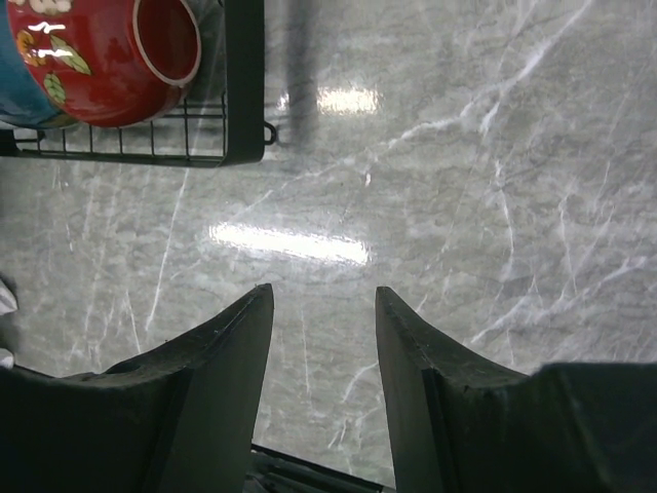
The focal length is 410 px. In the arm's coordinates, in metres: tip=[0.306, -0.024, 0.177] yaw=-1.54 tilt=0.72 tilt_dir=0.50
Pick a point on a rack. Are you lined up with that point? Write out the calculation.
Rack: pixel (175, 136)
Where the gripper would land if lowered straight down: (412, 218)
Error right in the image ≈ -0.212 m
Error up in the image ≈ 0.061 m
Image right, in the arm's axes = (cos(yaw), sin(yaw)) = (cos(-1.54), sin(-1.54)) = (0.031, -1.000)
Image up, in the arm's axes = (-sin(yaw), cos(yaw)) = (1.000, 0.031)
Move = error right * image right + error up * image up = -0.212 * (0.031, -1.000) + 0.061 * (1.000, 0.031) = (0.054, 0.214) m
Goal = tip + move = (0.306, -0.024) + (0.054, 0.214) = (0.360, 0.190) m
Distance to move = sqrt(0.054^2 + 0.214^2) = 0.221 m
Lined up (within 0.02 m)? 0.221 >= 0.02, so no
